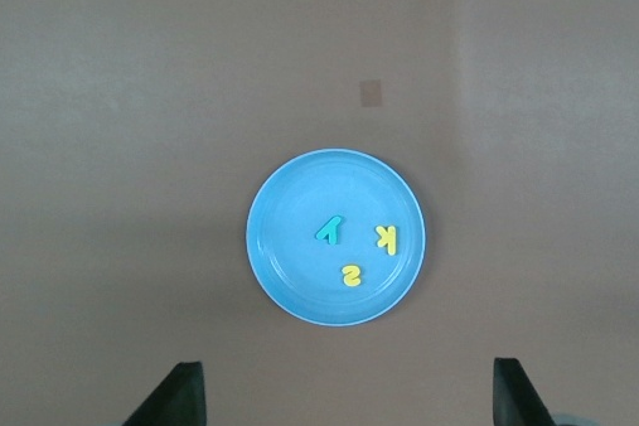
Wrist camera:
Is the blue plate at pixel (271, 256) to the gripper's left or to its right?
Answer: left
Along the approach direction, how far is the blue plate past the fingertips? Round it.
Answer: about 39 cm
